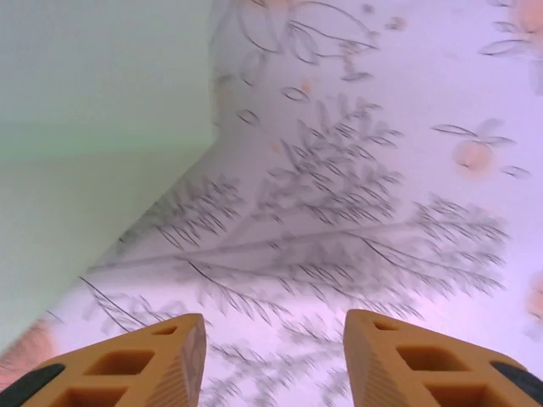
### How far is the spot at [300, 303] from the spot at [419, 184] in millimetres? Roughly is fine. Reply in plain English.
My estimate is 56 mm.

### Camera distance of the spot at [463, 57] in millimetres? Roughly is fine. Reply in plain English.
Somewhere near 97 mm.

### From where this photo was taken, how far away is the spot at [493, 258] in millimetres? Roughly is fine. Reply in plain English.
About 108 mm from the camera.

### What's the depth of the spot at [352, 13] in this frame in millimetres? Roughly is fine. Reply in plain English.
It's roughly 96 mm from the lens.

